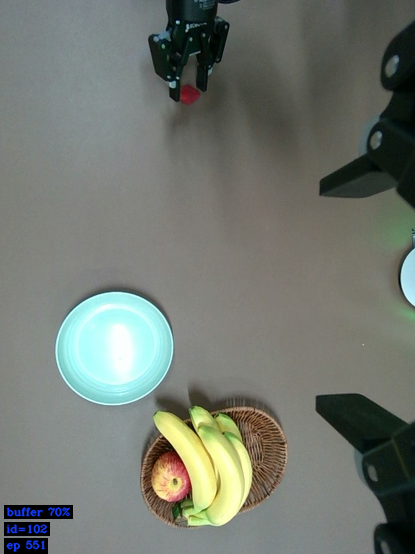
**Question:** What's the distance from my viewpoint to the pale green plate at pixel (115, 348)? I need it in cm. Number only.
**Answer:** 60.0

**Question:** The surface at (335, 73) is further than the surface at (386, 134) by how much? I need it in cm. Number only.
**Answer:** 58.0

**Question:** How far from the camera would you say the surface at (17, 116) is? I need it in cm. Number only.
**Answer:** 56.3

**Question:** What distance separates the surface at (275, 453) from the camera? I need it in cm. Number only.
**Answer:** 65.2

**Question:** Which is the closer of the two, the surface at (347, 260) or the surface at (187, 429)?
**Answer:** surface at (187, 429)

